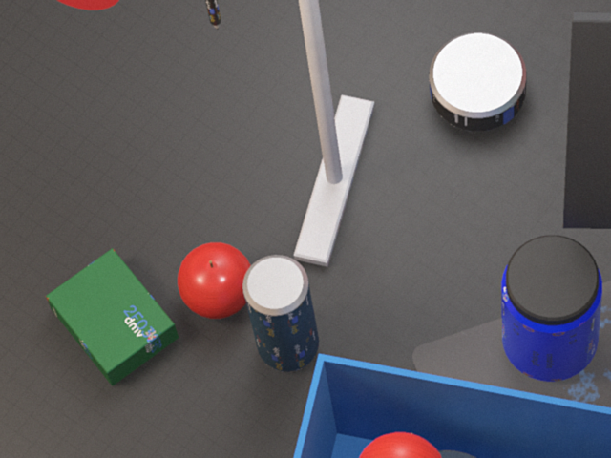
### the can at (282, 312) broader than 0.04 m
Answer yes or no.
Yes

### What would you say the width of the box is, in meters? A rough figure will do.
About 0.1 m

### what is distance of the jar to the camera
Answer in meters. A rough figure will do.
About 2.0 m

### Can the hand, opened 0.1 m, get around the jar? Answer yes or no.
Yes

